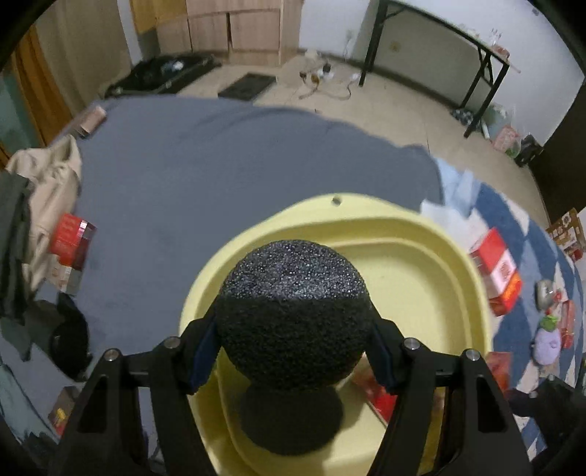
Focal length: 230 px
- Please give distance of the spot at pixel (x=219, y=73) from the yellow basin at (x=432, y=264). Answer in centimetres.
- 159.6 cm
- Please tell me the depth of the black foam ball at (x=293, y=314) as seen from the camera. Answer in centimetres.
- 8.4 cm
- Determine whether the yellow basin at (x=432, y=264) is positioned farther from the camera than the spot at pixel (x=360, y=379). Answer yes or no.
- Yes
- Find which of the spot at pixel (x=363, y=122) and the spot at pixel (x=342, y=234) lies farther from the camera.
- The spot at pixel (x=363, y=122)
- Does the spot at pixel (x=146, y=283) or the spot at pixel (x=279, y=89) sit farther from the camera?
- The spot at pixel (x=279, y=89)
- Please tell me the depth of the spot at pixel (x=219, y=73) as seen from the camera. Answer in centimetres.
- 112.5 cm
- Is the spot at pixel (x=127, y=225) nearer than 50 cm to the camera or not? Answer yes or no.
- Yes
